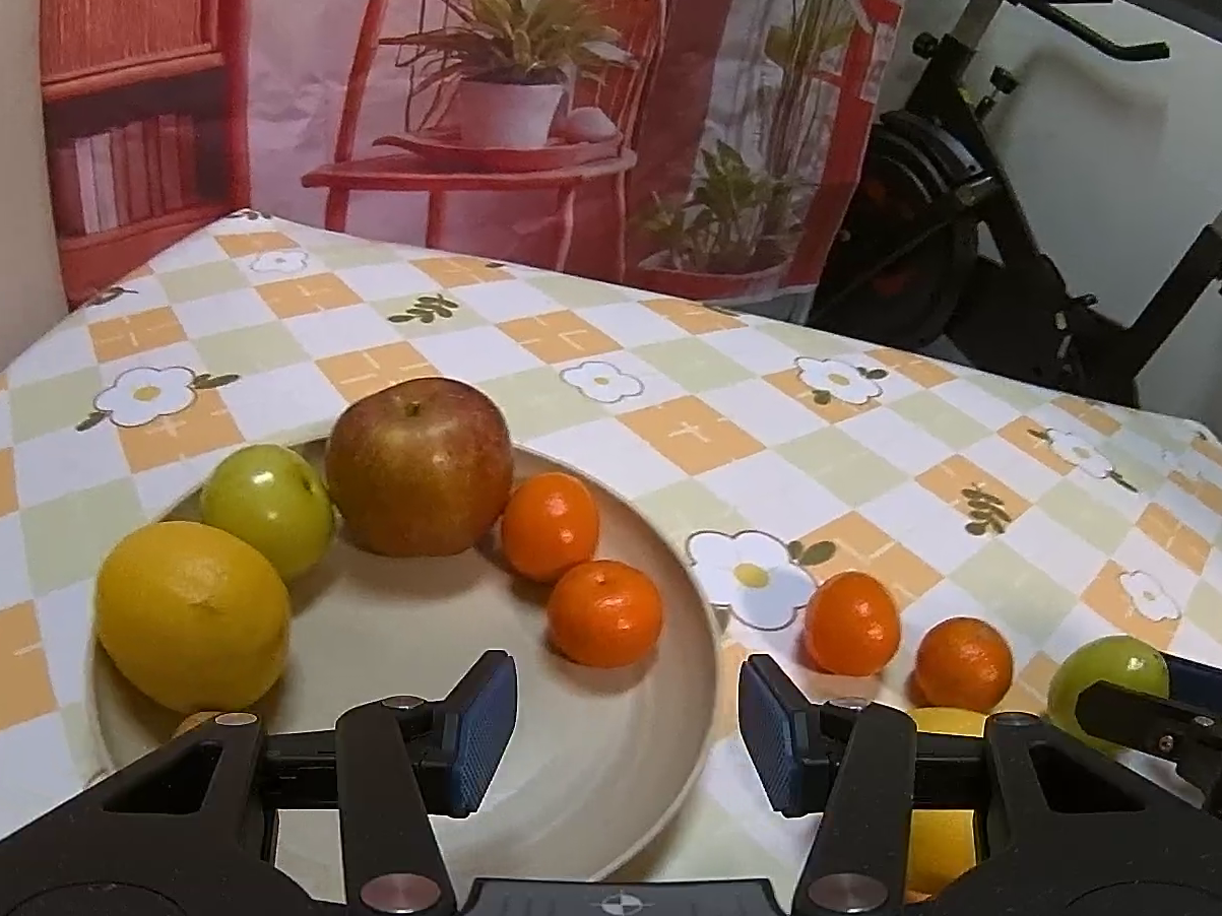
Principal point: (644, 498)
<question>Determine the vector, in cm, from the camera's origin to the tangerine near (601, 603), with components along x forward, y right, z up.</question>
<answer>(23.4, -0.7, -3.5)</answer>
